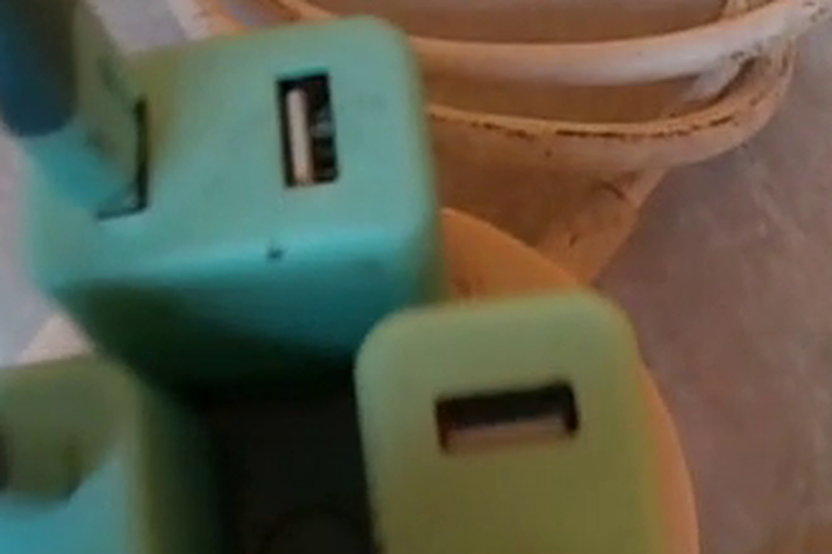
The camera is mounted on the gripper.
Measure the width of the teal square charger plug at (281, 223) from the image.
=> 3.8 centimeters wide.
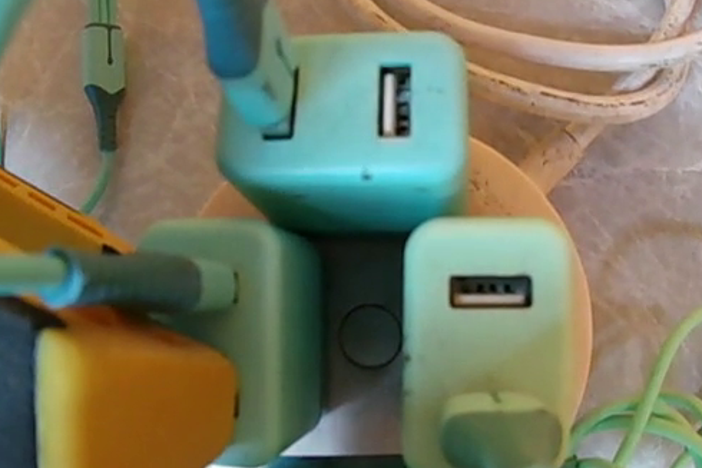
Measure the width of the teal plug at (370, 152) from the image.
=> 3.8 centimeters wide.
